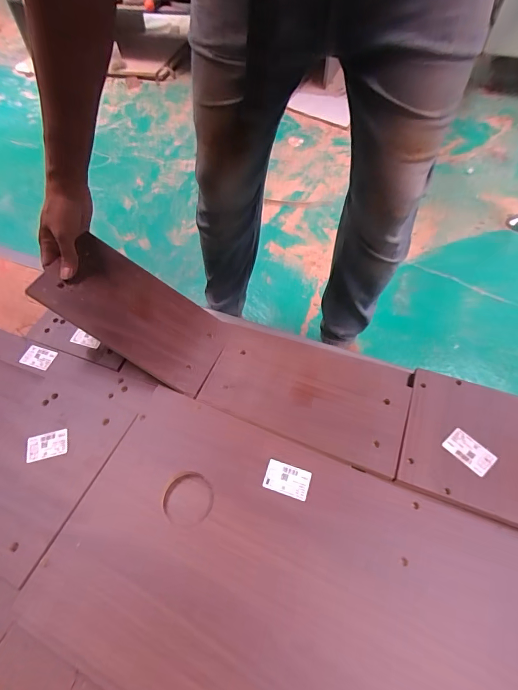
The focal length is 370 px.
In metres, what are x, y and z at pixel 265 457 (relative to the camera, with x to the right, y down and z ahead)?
(0.007, 0.165, 0.546)

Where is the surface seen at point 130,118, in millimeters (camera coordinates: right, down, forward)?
(-626, -1092, 1740)

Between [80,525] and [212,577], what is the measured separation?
0.191 m

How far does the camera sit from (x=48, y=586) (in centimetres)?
44.5

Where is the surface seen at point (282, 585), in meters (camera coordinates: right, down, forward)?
(0.028, 0.301, 0.465)

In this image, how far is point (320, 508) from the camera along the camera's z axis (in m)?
0.517

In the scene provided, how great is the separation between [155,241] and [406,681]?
4.156 feet

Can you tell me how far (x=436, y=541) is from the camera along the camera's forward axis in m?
0.489

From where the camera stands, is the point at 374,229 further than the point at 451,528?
Yes

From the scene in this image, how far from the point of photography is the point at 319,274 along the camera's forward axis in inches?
48.20

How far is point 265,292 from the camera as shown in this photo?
3.905 ft

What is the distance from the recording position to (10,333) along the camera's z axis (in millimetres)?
690

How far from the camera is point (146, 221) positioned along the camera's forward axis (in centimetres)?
135.4

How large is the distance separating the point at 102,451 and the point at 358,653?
0.411m

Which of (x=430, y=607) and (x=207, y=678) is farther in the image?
(x=430, y=607)

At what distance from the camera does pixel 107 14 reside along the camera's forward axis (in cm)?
42.8

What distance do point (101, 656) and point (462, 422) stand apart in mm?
561

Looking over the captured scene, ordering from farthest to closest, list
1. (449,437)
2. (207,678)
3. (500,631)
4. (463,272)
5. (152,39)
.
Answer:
1. (152,39)
2. (463,272)
3. (449,437)
4. (500,631)
5. (207,678)

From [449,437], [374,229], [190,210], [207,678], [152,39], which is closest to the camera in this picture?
[207,678]

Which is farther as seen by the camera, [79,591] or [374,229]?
[374,229]

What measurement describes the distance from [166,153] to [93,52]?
4.235 feet

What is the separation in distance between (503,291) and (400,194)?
33.03 inches

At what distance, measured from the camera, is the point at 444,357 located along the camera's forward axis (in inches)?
41.26
